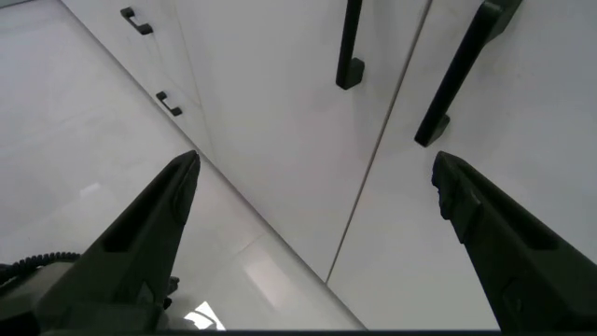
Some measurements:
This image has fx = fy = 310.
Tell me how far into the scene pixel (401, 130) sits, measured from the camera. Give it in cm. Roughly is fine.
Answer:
about 25 cm
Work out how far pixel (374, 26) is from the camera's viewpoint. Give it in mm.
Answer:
about 217 mm
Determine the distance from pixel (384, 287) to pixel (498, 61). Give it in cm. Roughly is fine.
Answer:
about 34 cm
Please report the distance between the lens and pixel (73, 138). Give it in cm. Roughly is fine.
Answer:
about 99 cm
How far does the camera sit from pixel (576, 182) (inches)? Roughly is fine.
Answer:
about 7 in
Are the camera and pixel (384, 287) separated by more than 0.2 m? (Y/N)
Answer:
Y
